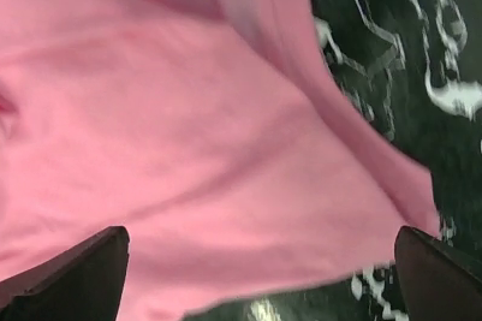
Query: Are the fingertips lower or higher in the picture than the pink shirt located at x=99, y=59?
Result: lower
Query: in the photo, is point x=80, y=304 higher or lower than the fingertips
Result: lower
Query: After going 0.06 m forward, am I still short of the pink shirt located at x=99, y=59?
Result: yes
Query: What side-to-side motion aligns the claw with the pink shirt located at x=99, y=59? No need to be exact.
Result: left: 7 cm
